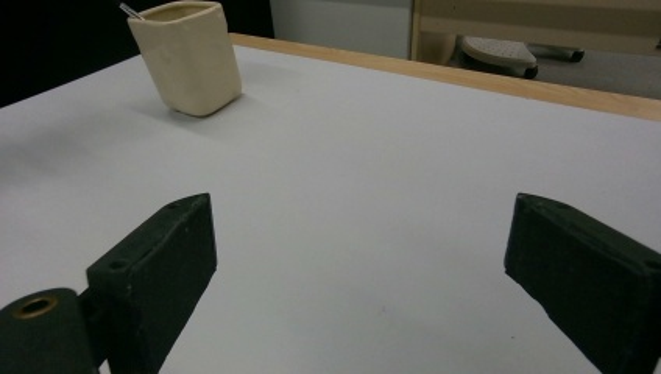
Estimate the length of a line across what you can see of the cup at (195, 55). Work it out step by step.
True size ≈ 9.3 cm
Edges: (150, 71), (230, 44)
Apparent size = √((230 - 150)² + (71 - 44)²) = 84 px
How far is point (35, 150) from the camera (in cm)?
37.7
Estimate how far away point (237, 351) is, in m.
0.189
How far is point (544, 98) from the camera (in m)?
0.400
